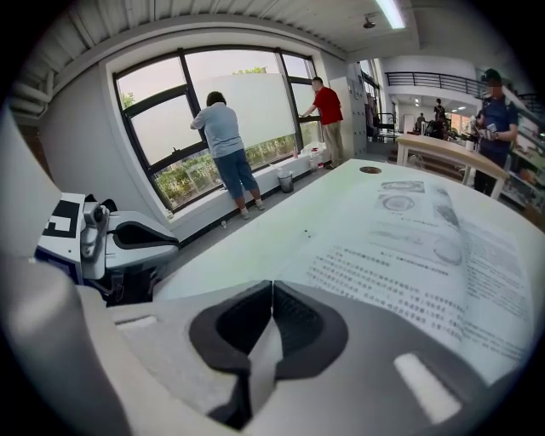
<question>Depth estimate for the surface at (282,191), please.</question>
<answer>Approximately 213 cm.</answer>
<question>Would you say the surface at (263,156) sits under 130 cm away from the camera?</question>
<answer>No.</answer>
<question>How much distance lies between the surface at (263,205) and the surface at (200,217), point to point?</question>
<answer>Approximately 89 cm.</answer>
